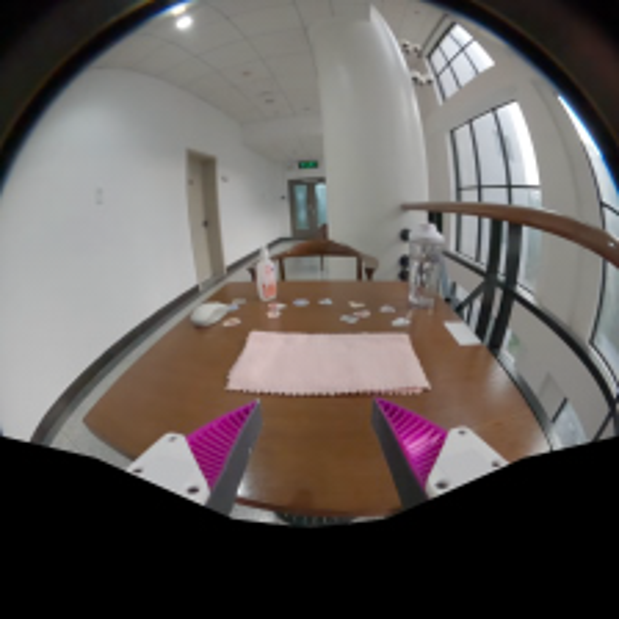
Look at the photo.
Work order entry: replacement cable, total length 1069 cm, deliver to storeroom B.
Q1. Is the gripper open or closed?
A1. It is open.

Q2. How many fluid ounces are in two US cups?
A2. 16 fluid ounces

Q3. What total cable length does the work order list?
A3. 1069 cm

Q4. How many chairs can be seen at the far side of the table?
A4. There is one chair at the far side of the table.

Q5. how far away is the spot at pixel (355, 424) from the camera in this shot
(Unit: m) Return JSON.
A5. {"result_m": 0.264}

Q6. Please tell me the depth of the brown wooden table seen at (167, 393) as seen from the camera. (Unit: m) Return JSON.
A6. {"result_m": 0.312}

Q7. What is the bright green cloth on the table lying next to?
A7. The cloth is pale pink, not green.

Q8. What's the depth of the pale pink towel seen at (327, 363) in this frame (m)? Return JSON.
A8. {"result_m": 0.384}

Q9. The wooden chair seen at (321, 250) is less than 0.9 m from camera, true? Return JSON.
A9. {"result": false}

